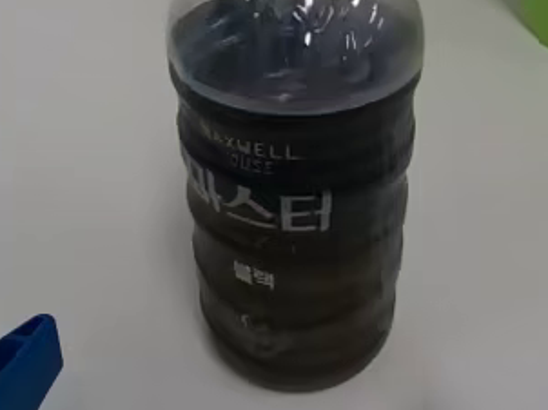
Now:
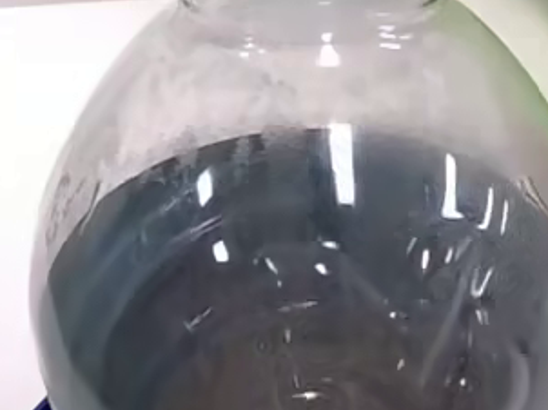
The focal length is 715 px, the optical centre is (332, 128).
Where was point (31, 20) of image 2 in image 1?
out of view
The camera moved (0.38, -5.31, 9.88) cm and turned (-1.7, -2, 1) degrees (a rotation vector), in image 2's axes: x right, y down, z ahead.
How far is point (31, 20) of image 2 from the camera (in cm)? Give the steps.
Match in image 1: out of view, so can't triangulate
Depth ≈ 40.3 cm
